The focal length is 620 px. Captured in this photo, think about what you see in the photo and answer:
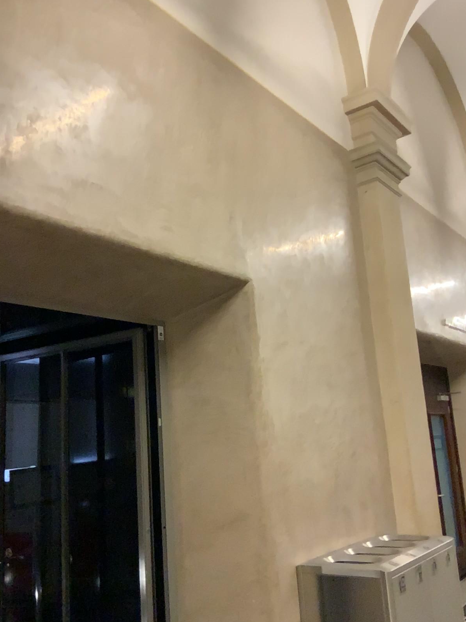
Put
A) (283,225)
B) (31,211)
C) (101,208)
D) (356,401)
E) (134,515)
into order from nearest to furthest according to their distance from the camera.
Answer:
(31,211) → (101,208) → (134,515) → (283,225) → (356,401)

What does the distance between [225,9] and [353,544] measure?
376 centimetres

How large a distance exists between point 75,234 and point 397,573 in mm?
2562

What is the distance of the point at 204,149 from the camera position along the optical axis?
3.73 meters

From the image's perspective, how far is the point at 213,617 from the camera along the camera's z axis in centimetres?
357

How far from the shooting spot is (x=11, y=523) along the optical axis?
14.5 feet

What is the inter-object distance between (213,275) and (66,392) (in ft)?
4.65

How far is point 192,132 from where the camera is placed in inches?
144

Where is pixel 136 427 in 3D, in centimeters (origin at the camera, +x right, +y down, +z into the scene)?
(-61, 74, 389)

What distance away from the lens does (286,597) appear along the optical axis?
346cm

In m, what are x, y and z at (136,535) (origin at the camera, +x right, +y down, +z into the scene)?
(-0.59, 1.37, 3.75)

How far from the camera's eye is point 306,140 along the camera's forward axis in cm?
495

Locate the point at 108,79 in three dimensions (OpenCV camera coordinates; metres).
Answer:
(-0.63, -1.16, 3.12)

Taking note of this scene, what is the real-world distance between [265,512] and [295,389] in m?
0.84

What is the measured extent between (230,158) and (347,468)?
2.35m

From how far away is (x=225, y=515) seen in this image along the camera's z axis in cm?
366

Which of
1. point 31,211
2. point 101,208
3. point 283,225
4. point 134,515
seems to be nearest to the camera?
point 31,211

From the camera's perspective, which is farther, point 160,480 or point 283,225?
point 283,225

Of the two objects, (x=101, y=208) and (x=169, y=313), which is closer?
(x=101, y=208)

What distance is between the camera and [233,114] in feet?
13.4

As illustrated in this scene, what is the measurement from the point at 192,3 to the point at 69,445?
2978 millimetres

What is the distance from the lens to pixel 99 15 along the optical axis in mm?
3144

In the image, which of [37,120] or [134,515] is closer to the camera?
[37,120]
